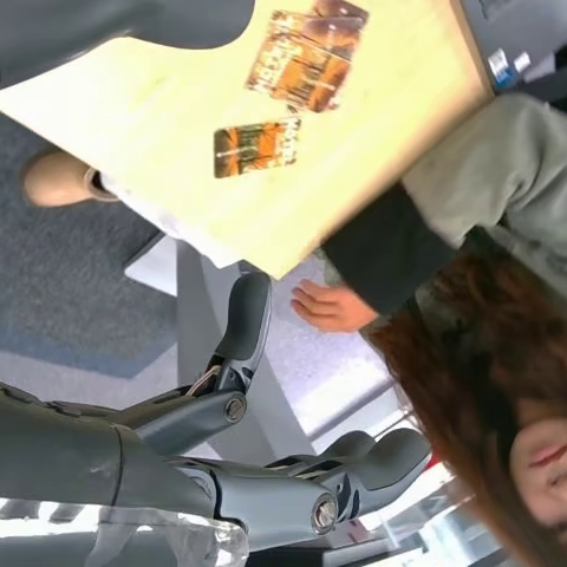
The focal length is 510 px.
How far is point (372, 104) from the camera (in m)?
0.490
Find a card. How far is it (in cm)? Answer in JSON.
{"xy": [255, 147], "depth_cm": 46.9}
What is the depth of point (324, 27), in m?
0.406
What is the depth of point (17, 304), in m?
1.453
